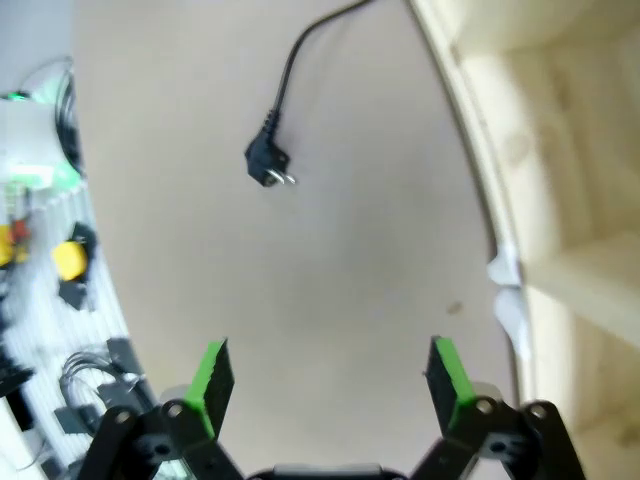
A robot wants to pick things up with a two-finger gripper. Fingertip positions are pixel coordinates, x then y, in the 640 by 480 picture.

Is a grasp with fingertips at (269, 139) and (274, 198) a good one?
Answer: No

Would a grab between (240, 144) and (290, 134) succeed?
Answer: Yes

